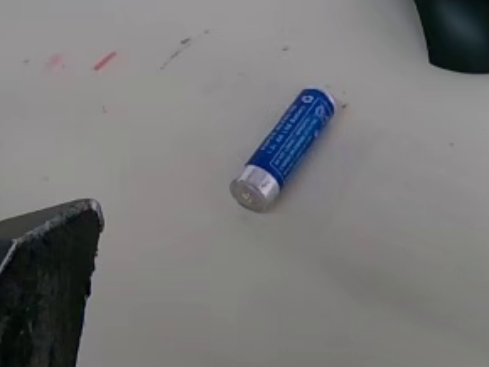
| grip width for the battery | 14 mm |
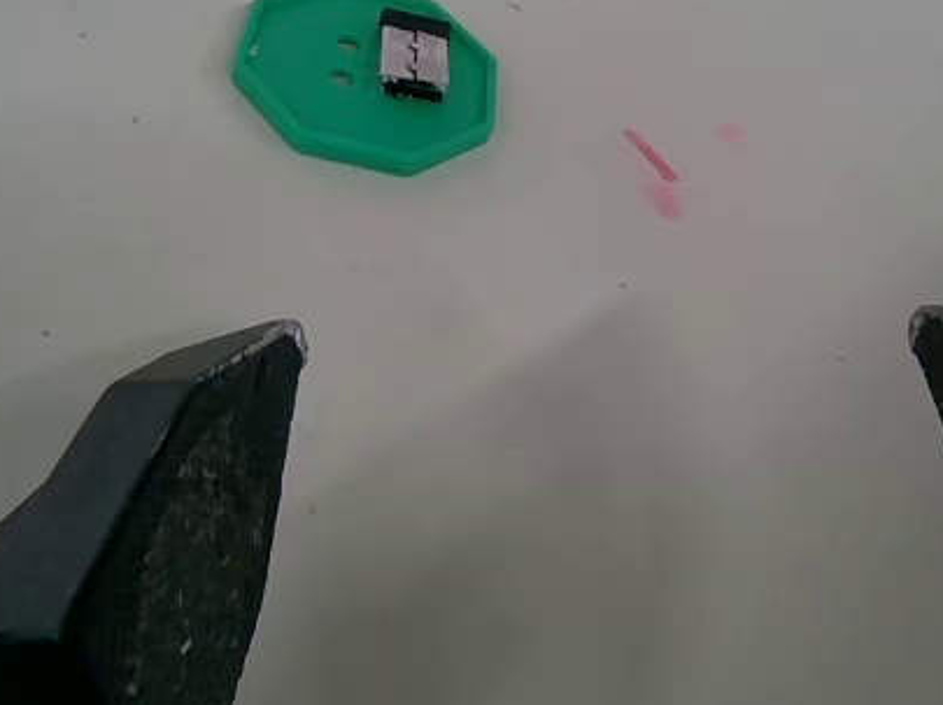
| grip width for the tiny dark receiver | 12 mm |
